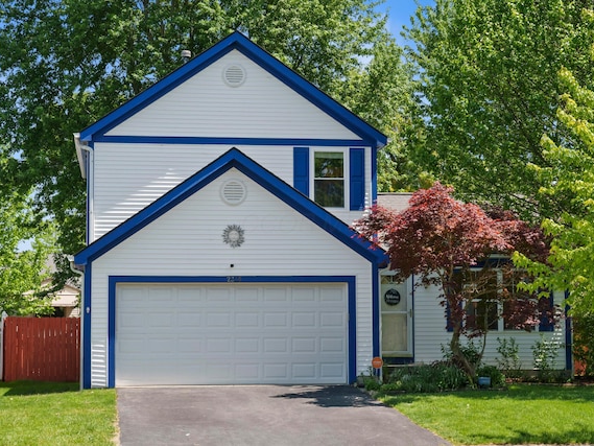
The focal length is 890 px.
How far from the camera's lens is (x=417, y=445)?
13081mm

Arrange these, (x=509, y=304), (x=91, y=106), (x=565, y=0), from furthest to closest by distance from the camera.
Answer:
1. (x=91, y=106)
2. (x=565, y=0)
3. (x=509, y=304)

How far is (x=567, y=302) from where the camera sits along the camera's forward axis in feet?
50.3

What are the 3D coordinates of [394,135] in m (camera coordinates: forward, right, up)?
(36.95, 4.04, 3.65)

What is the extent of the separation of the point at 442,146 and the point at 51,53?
1465cm

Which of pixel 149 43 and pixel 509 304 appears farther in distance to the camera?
pixel 149 43

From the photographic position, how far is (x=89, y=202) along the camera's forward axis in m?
21.7

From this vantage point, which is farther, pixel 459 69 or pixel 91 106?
pixel 91 106

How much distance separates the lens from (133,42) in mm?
31511

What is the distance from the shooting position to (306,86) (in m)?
22.3

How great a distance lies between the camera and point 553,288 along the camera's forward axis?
1626 cm

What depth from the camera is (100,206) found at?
21.5m

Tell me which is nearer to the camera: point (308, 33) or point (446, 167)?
point (446, 167)

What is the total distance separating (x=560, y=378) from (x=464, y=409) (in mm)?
7303

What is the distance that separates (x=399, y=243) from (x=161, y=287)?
559cm

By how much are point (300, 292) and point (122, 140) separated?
5.75 metres

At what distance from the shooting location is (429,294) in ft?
76.6

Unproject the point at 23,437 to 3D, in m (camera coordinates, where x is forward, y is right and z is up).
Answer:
(13.46, -4.12, -3.23)

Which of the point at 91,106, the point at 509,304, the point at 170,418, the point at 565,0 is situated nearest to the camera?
the point at 170,418

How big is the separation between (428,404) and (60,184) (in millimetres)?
18298

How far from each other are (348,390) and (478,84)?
907cm

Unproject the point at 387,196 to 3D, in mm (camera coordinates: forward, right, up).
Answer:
(26375, 2696, 775)

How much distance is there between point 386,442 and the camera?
13.3 meters
